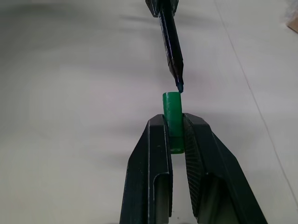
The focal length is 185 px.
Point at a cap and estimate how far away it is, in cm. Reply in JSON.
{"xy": [172, 112], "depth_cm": 9.6}
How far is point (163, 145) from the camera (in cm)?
6.9
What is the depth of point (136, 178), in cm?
6.1
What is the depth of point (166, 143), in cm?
7.0
